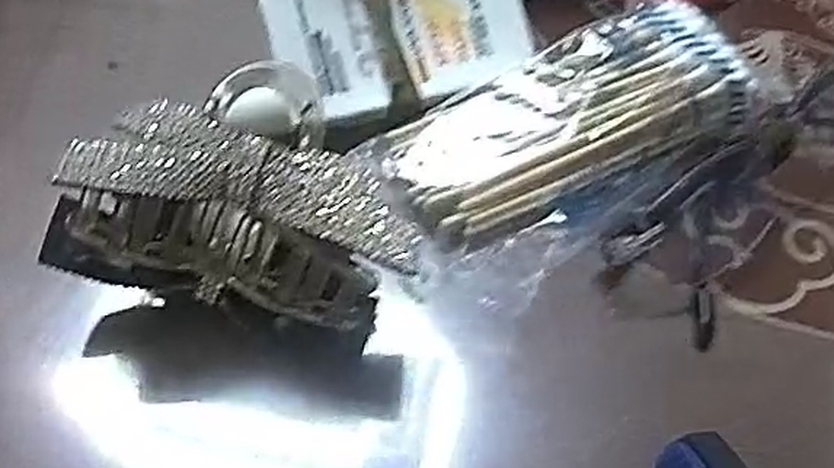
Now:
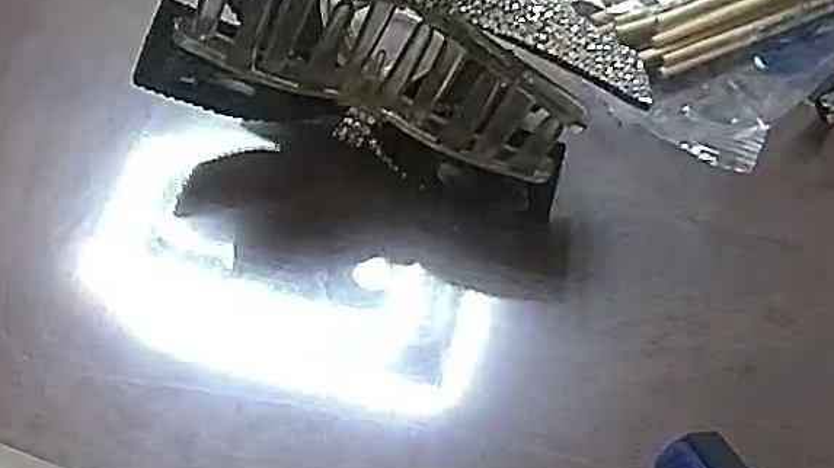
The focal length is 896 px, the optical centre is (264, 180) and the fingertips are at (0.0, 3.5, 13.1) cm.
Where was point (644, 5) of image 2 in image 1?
[451, 178]
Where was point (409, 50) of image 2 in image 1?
[238, 234]
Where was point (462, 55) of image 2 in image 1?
[274, 240]
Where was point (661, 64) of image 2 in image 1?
[465, 227]
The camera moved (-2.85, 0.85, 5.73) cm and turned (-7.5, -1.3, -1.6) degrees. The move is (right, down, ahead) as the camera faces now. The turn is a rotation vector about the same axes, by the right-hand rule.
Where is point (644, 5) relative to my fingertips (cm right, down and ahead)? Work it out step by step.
Same point in image 1: (451, 178)
Lens distortion: too large to triangulate
Estimated depth ≈ 19.3 cm
Right of the camera ≈ 8.9 cm
Down from the camera ≈ -4.1 cm
Offset = (right, down, depth) - fingertips = (8.9, -4.1, 19.3) - (0.0, 3.5, 13.1) = (8.9, -7.6, 6.2) cm
If I closed now, would that point be between the fingertips? no
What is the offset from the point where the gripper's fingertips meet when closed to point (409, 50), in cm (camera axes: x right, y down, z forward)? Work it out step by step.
Same point in image 1: (238, 234)
Lens distortion: small
Corrected for the turn = (238, 234) rotated by (7.5, 1.3, 1.6) degrees = (258, 116)
Shift in x = 258 - 409 = -151 px
Pixels from centre = 258 - 264 = -6 px
Depth = (focal length * move right - pixels from centre * move ahead) / shift = (896 * (-2.85) - (-6) * 5.73) / (-151) = (-2553.6 - (-34.38)) / (-151) = -2519.22 / (-151) = 16.7 cm
Right of the camera = (x - centre x) * depth / focal length = (409 - 264) * 16.7 / 896 = 2.7 cm
Down from the camera = (y - centre y) * depth / focal length = (50 - 180) * 16.7 / 896 = -2.4 cm
Offset = (right, down, depth) - fingertips = (2.7, -2.4, 16.7) - (0.0, 3.5, 13.1) = (2.7, -5.9, 3.6) cm
If I closed now, would that point be between the fingertips? no
